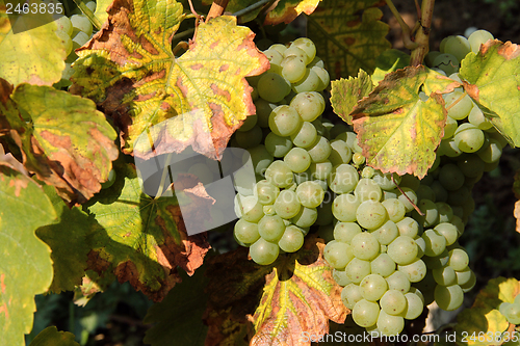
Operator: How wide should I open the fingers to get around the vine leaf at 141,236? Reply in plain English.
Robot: Approximately 7.6 cm.
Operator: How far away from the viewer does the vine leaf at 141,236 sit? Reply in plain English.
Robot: Somewhere near 35.1 cm.
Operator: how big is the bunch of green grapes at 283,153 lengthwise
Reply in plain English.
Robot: It measures roughly 13.4 cm.
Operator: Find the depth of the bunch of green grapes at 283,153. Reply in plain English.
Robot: 34.6 cm, roughly.
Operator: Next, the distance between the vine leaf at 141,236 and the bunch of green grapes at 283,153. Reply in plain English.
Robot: Best guess: 9.8 cm.
